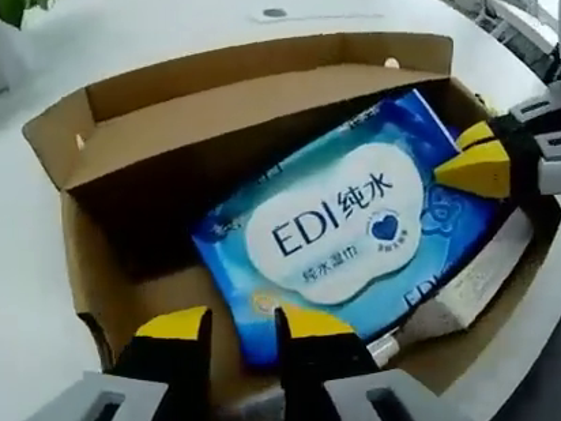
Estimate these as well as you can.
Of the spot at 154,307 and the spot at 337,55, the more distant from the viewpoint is the spot at 337,55.
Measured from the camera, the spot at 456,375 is 3.6 inches away.
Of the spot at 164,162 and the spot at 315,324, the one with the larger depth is the spot at 164,162.
